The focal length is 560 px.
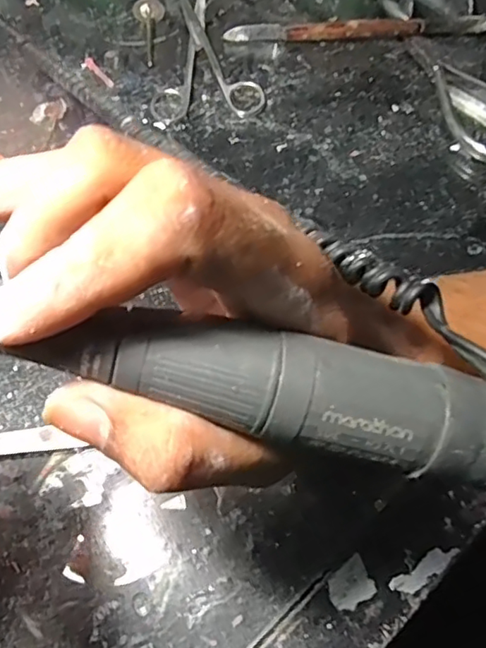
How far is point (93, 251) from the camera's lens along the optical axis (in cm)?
10.6

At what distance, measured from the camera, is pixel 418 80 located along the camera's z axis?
1.236ft

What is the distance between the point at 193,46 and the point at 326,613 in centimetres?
35.2

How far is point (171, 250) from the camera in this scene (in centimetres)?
10.6

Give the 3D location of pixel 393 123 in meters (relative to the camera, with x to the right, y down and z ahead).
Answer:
(0.093, -0.125, 0.359)

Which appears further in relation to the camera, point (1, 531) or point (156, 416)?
point (1, 531)

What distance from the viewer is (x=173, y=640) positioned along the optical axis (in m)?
0.223

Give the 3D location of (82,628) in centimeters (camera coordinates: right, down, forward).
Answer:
(-6.5, 12.2, 22.2)

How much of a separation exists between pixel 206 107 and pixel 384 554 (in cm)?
27.8

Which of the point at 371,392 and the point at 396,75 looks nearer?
the point at 371,392

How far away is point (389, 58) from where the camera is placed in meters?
0.387

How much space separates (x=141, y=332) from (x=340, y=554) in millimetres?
163

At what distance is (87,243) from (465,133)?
12.06 inches

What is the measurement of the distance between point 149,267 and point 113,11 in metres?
0.380

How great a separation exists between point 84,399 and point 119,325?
0.019 meters

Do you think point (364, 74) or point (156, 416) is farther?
point (364, 74)

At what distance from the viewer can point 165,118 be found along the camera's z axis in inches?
14.02

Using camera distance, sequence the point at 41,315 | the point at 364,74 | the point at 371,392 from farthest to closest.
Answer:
1. the point at 364,74
2. the point at 371,392
3. the point at 41,315

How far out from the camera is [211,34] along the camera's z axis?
39.6 cm

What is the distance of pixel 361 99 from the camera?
0.369 m

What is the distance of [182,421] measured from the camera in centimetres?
12.9

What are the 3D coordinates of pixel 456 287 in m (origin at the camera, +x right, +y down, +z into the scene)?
(0.081, -0.014, 0.224)

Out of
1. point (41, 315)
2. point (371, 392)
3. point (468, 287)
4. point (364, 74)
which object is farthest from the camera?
point (364, 74)
